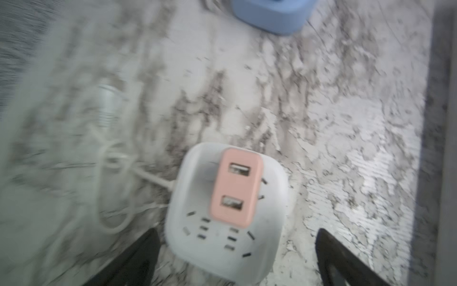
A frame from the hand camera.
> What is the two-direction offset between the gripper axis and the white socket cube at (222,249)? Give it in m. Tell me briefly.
Roughly 0.009 m left and 0.041 m down.
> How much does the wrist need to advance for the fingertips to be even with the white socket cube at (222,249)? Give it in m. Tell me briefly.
The white socket cube at (222,249) is 0.020 m ahead.
